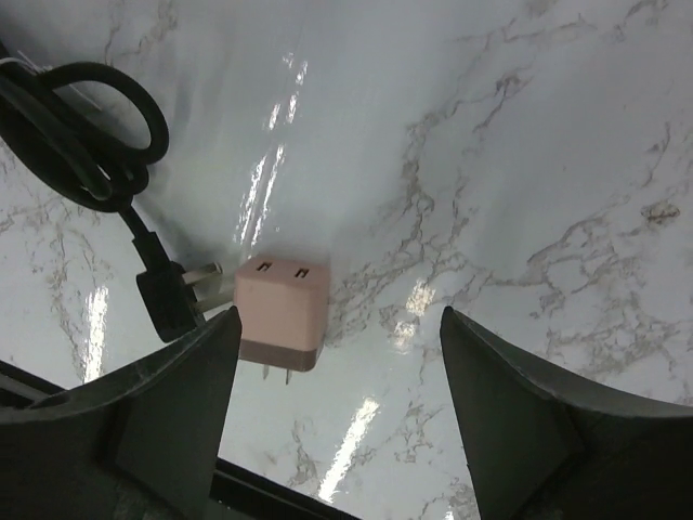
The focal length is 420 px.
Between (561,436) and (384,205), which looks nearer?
(561,436)

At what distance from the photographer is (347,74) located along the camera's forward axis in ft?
0.559

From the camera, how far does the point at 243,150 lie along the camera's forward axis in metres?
0.190

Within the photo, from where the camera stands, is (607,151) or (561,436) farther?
(607,151)

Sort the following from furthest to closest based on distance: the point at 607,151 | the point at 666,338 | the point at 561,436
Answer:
the point at 666,338 → the point at 607,151 → the point at 561,436

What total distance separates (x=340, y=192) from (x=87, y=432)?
0.469 ft

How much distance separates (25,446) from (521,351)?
96 mm

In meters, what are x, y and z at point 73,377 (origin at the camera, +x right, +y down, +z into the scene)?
(-0.170, 0.073, 0.262)

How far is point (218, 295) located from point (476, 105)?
0.144 meters

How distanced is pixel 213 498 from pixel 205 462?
7.88 inches

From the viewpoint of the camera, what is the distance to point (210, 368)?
0.385 feet

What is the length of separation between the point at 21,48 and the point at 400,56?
0.173 m

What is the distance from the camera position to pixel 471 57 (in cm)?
16.0

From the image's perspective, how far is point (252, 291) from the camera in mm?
186

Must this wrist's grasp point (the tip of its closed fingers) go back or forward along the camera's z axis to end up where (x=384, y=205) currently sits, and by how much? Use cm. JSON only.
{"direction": "forward", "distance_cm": 3.8}

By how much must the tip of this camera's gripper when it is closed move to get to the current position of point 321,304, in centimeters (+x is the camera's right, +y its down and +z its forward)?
(-0.9, -0.1, 4.2)

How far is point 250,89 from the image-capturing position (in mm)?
180

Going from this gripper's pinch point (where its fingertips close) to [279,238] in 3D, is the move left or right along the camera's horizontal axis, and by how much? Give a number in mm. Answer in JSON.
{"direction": "left", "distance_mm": 29}

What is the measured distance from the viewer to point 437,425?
0.223 metres

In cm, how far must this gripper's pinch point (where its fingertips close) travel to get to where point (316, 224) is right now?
6.1

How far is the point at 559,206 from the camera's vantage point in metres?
0.173

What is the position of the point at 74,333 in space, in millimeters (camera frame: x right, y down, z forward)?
(-160, 43, 248)

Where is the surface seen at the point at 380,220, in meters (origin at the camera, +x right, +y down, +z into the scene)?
(0.016, -0.018, 0.189)

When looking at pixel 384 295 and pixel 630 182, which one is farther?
pixel 384 295

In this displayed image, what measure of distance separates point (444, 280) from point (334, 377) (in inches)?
3.14

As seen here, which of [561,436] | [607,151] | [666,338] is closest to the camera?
[561,436]

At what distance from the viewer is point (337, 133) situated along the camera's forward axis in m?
0.180
